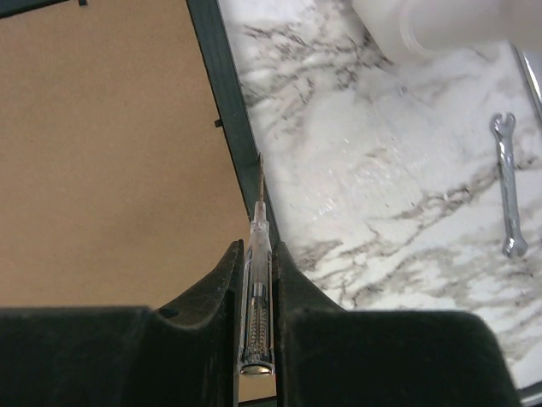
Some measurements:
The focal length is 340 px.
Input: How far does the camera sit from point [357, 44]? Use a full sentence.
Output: The distance from the camera to point [357, 44] is 0.199 m.
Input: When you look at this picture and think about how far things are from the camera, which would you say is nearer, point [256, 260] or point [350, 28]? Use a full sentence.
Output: Out of point [256, 260] and point [350, 28], closest to the camera is point [256, 260].
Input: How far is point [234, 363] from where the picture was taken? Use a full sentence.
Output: Measured from the camera, point [234, 363] is 0.089 m away.
